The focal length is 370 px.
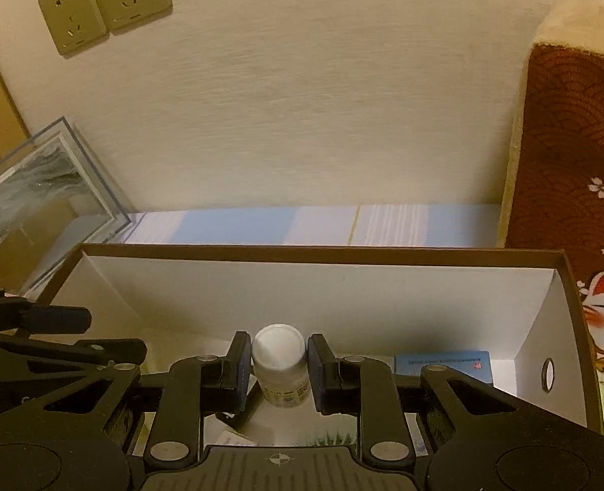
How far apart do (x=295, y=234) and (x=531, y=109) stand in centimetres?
28.3

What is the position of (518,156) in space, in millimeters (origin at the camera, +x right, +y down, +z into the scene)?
(116, -47, 172)

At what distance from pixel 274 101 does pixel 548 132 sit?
26.5cm

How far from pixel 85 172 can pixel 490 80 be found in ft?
1.538

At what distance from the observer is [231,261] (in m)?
0.228

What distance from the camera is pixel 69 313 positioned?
20.9 cm

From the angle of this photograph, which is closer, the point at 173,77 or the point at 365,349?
the point at 365,349

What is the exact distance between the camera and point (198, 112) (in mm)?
374

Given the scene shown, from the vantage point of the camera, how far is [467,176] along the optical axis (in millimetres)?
360

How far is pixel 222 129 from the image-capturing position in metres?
0.384

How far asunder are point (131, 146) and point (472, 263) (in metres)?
0.404

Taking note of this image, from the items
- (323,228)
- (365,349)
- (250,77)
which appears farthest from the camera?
(323,228)

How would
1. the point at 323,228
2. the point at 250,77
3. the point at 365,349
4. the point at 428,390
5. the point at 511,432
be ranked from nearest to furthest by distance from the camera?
the point at 511,432
the point at 428,390
the point at 365,349
the point at 250,77
the point at 323,228

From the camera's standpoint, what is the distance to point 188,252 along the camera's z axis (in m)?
0.234

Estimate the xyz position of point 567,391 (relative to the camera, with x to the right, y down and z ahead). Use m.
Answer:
(0.134, 0.071, 0.143)

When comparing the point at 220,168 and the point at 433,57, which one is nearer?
the point at 433,57

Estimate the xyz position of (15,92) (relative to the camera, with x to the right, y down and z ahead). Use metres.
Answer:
(-0.397, -0.220, 0.381)

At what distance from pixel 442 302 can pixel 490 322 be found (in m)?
0.040

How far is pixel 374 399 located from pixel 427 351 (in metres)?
0.196

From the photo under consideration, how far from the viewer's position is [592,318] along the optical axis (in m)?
0.186

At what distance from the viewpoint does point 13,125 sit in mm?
399

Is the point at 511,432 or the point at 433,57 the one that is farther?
the point at 433,57

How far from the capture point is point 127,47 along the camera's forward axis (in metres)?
0.329
